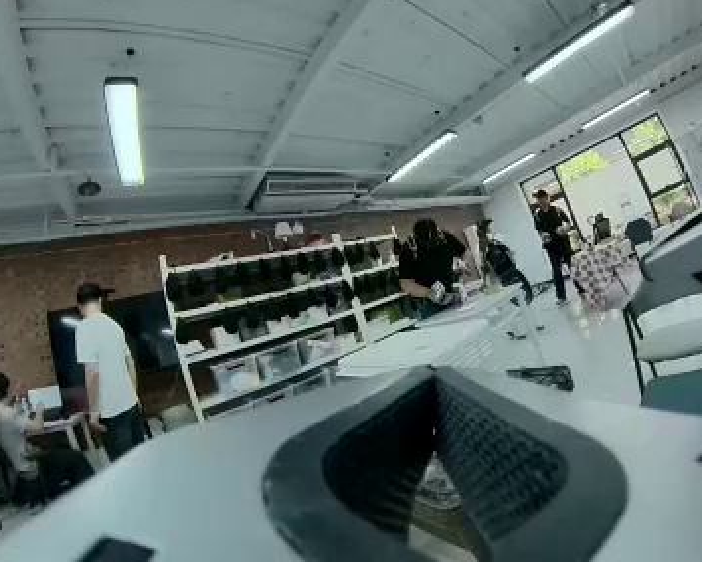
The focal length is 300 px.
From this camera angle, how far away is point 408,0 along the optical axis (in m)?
1.559

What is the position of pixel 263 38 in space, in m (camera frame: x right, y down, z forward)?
(-0.736, -1.686, 1.751)

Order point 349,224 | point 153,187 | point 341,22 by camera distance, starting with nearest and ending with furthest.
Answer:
point 341,22 < point 153,187 < point 349,224

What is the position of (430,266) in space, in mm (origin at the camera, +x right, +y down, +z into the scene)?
(685, -119, 2557)

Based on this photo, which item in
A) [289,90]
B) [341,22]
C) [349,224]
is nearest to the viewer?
[341,22]

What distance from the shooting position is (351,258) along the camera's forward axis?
13.816 ft

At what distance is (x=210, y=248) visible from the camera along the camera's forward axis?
3.956 m

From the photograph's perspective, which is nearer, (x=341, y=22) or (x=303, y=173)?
(x=341, y=22)

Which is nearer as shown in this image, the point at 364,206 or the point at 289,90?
the point at 289,90

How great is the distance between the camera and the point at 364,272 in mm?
4262

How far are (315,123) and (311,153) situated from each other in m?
0.641

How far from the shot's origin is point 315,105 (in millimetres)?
2700

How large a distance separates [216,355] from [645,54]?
6.831 metres

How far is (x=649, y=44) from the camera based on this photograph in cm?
185.1

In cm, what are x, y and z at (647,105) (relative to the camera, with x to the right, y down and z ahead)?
(515.0, -293.1, 295.3)

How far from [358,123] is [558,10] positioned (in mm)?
2493

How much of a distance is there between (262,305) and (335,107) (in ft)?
7.601

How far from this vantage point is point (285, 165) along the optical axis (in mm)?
3782

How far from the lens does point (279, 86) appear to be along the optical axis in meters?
2.304

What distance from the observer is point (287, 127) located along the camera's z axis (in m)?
2.643

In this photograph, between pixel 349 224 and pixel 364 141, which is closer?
pixel 364 141

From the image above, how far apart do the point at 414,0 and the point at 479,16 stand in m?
0.677

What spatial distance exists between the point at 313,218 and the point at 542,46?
13.271 feet
